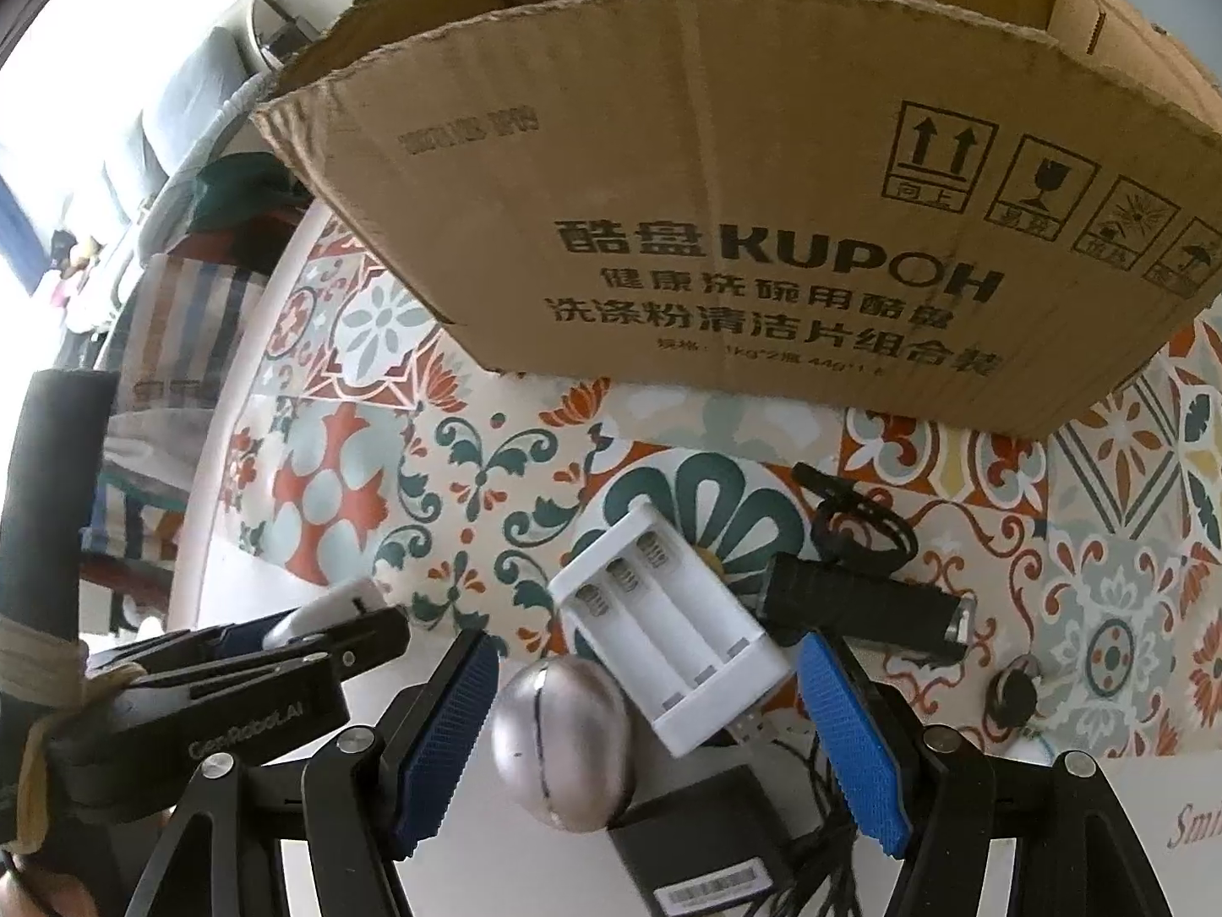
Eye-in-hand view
Pushing the white battery charger to the open cardboard box located at (725, 199) moves it, in depth from the camera, closer
In this shot, the vertical image direction of the white battery charger with respect to the open cardboard box located at (725, 199) is down.
